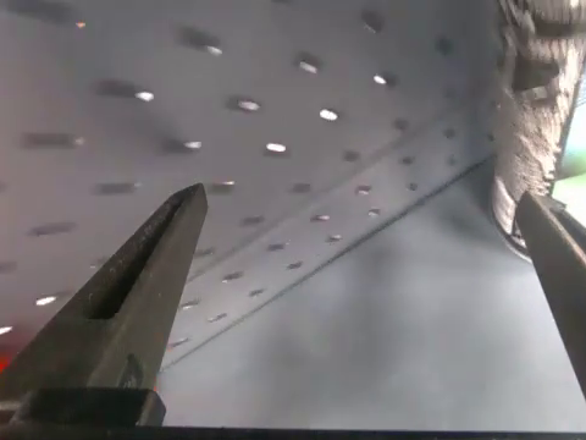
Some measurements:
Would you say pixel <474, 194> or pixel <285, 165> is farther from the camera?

pixel <474, 194>

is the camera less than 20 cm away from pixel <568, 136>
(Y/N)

Y

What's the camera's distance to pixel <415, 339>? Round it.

approximately 19 cm

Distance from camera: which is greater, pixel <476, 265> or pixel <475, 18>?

pixel <476, 265>

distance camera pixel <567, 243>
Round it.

approximately 9 cm

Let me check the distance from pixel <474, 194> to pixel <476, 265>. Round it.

approximately 4 cm

